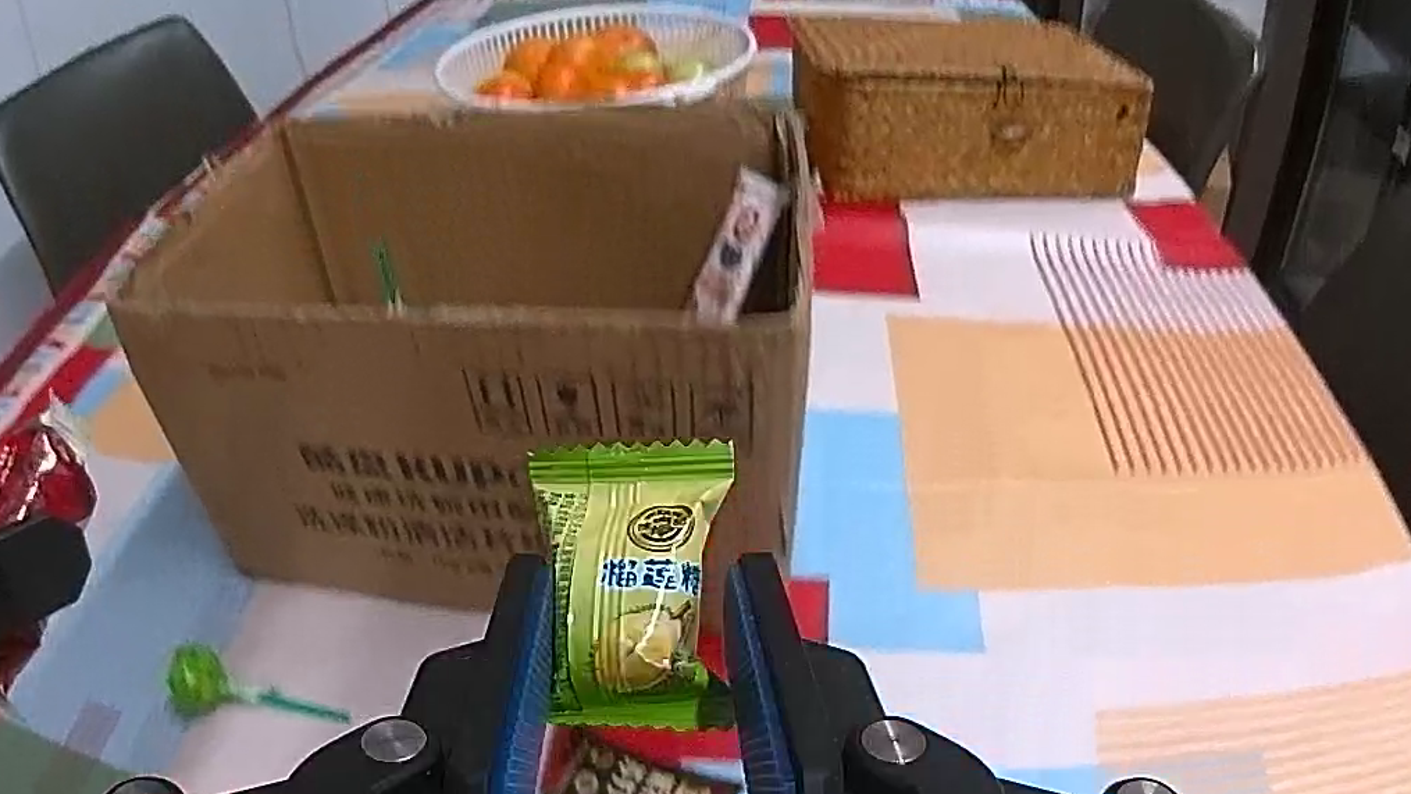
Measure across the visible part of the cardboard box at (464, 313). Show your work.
Real size ≈ 19.9 cm
Endpoints: (456, 113), (478, 607)
Size in pixels = √((478 − 456)² + (607 − 113)²) = 494 px
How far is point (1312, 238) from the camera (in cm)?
147.0
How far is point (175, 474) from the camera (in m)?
0.391
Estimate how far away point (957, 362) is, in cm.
42.3
